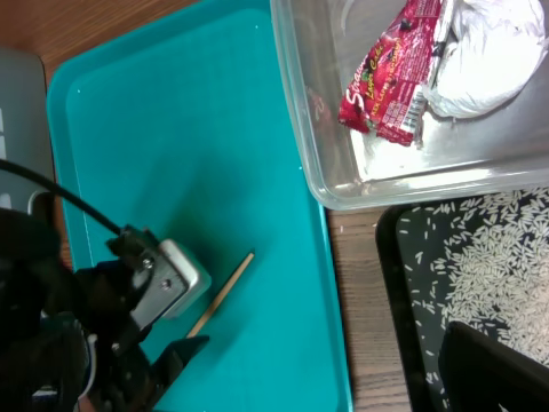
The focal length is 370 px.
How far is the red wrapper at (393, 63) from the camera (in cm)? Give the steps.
Actual span ≈ 4.5 cm
Opposite edges: (367, 55), (429, 75)
Span in the image = √((429 - 367)² + (75 - 55)²) = 65 px
Depth = focal length × actual span / span in the image = 370 × 4.5 / 65 = 25.6 cm
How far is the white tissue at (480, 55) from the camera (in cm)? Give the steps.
Actual span ≈ 5.1 cm
Opposite edges: (449, 44), (531, 73)
Span in the image = √((531 - 449)² + (73 - 44)²) = 87 px
Depth = focal length × actual span / span in the image = 370 × 5.1 / 87 = 21.7 cm
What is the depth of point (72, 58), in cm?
40.2
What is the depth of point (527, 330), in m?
0.259
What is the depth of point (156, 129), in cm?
38.5
